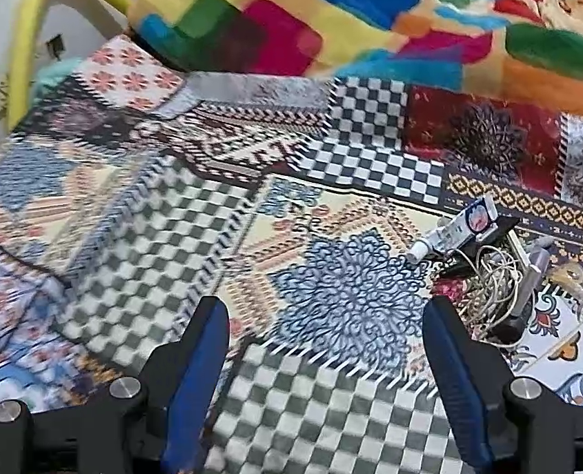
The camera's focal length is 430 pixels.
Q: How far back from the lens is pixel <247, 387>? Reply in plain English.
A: Pixel <247, 387> sits about 11.4 inches away.
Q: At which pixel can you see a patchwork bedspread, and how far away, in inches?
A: <161, 252>, 14.4 inches
